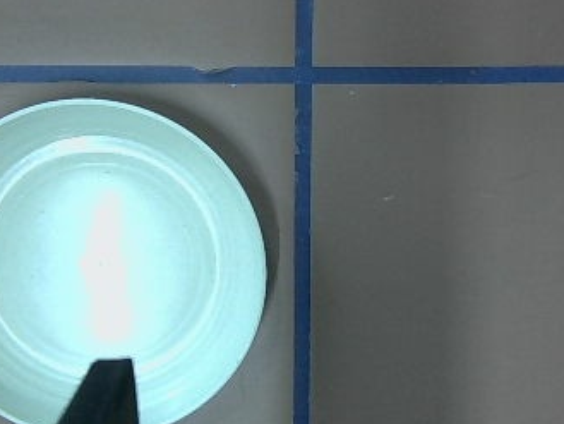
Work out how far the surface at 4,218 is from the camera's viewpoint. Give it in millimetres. 472mm
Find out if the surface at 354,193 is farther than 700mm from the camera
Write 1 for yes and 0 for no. 0
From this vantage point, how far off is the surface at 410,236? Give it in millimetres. 485mm
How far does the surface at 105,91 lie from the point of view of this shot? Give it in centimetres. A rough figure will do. 47cm
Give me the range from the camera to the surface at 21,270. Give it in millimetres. 479mm
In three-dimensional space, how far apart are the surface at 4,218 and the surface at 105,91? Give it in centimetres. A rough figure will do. 9cm
